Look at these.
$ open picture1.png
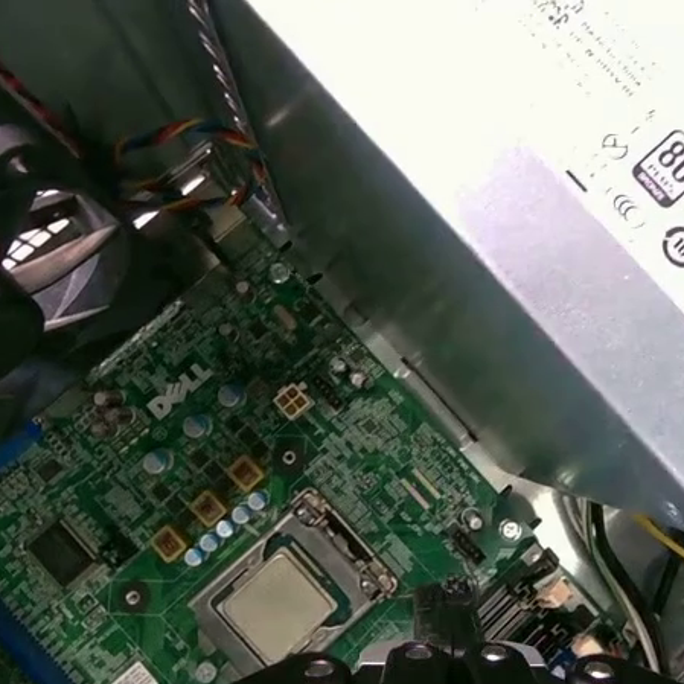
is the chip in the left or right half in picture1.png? left
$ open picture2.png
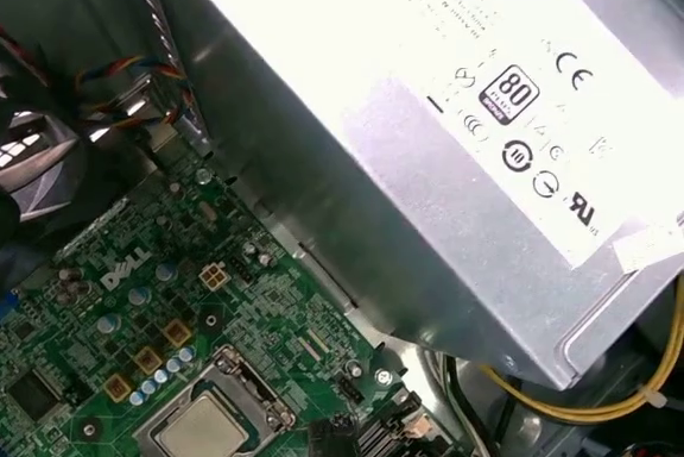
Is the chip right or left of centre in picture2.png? left
